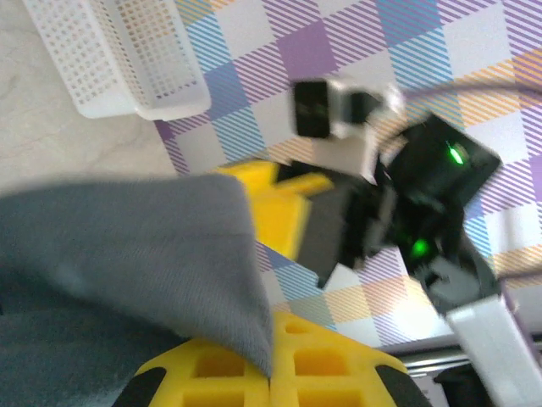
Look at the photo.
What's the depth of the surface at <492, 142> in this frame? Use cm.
~58.5 cm
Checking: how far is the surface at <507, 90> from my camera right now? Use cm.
~55.3 cm
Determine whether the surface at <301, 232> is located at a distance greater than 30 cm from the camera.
nope
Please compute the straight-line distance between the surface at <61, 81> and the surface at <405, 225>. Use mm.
~444 mm
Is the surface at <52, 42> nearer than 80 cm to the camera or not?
yep
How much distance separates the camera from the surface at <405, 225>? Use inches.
~11.2 in
